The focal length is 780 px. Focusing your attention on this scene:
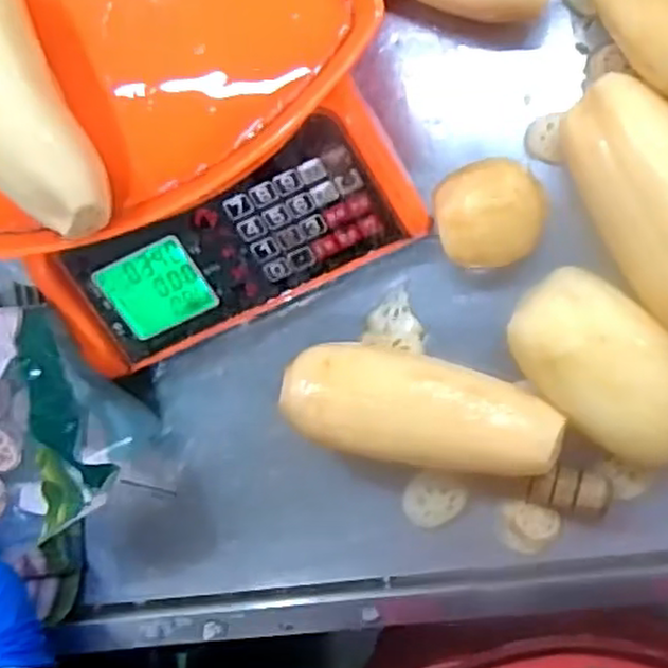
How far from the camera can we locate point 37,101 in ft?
1.29

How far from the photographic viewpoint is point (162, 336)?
1.692 feet

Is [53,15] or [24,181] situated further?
[53,15]

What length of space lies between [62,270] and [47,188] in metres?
0.10

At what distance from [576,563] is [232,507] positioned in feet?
0.75

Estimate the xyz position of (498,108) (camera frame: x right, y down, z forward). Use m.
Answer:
(0.109, -0.149, 0.506)

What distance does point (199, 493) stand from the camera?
54.7cm

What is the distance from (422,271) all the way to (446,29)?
0.531 feet

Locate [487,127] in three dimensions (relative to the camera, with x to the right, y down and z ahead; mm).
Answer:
(102, -137, 507)

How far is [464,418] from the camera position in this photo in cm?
44.9

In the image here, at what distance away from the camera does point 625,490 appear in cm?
47.6

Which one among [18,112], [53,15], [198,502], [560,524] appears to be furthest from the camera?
[198,502]

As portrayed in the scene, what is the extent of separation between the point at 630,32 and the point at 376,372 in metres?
0.25

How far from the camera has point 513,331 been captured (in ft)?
1.47

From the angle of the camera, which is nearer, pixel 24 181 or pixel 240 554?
pixel 24 181

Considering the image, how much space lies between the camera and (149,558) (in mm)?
547

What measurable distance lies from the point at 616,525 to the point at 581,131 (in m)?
0.24

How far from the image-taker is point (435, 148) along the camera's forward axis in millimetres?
514

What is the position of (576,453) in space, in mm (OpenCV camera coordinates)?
(152, 75, 479)

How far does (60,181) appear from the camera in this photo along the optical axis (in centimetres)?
39.2

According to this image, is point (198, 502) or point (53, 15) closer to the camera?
point (53, 15)

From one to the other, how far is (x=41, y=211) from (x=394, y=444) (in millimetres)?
227

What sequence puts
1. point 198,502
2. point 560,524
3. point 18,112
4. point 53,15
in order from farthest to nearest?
point 198,502
point 560,524
point 53,15
point 18,112
